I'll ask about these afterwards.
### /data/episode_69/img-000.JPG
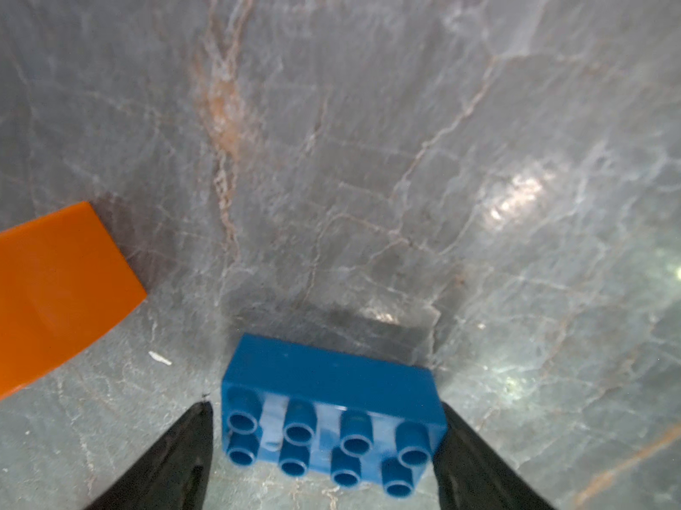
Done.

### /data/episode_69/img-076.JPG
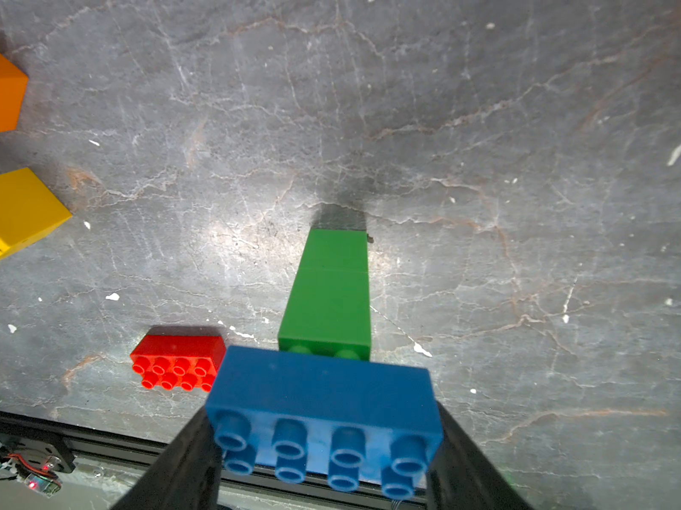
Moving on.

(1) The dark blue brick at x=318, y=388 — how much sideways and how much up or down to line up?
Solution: left: 0.1 cm; up: 1.9 cm
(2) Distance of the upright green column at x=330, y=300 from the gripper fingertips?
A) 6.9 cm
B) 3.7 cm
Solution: B
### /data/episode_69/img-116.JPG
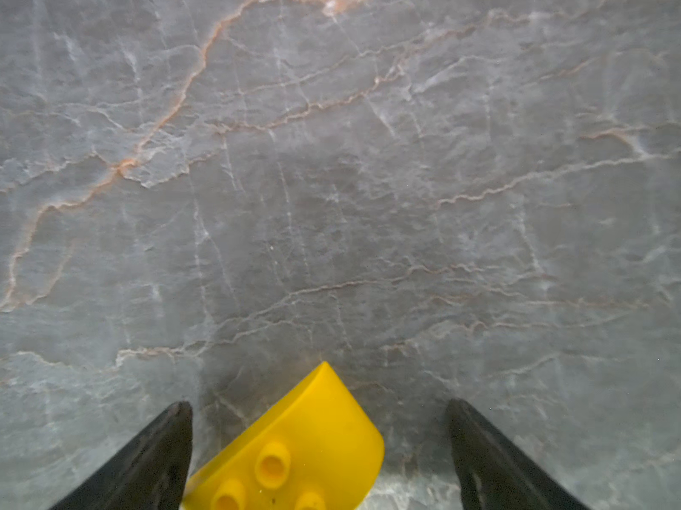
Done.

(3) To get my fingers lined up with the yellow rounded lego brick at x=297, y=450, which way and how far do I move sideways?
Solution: left: 0.7 cm
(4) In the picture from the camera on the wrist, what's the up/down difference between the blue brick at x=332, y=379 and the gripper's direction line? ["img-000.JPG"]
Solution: up: 2.0 cm
